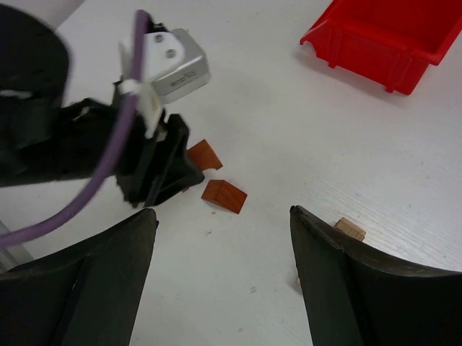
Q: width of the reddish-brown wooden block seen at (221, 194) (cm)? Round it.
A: 3
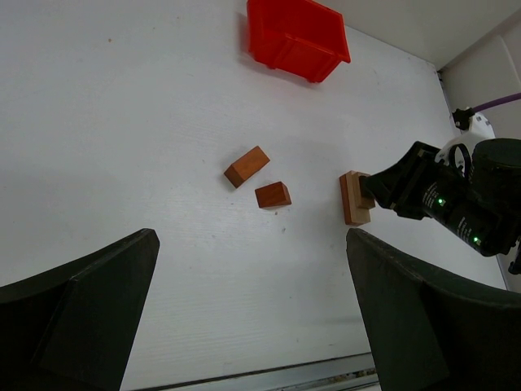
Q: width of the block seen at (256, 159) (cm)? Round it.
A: 3
